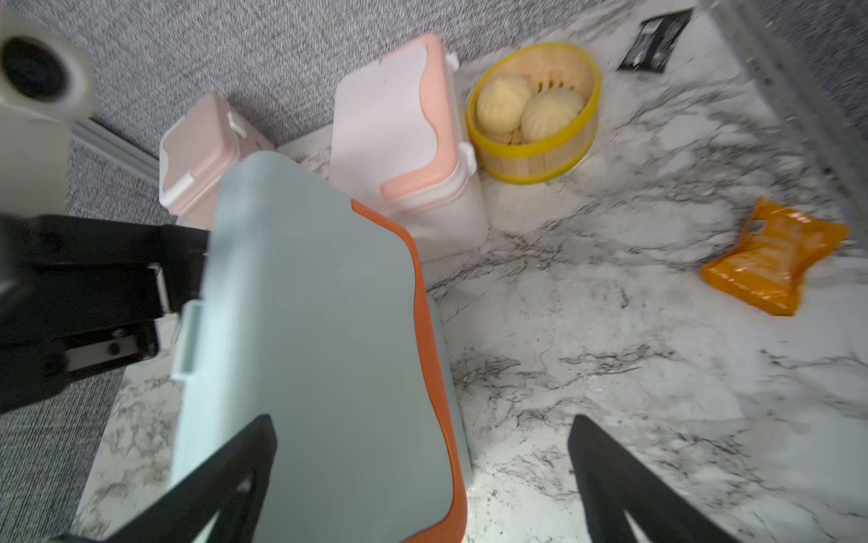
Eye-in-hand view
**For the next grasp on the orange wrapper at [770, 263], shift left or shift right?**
right

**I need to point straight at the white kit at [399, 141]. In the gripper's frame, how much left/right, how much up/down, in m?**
left: 0.028 meters, up: 0.052 meters

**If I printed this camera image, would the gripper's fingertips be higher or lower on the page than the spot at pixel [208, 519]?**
higher

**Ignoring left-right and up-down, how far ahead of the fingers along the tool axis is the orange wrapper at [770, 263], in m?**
about 0.184 meters

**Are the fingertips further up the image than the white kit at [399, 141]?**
no

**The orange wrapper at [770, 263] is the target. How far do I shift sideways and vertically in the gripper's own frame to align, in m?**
right: 0.311 meters, down: 0.034 meters

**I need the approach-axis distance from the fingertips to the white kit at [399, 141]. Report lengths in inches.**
about 11.2 inches

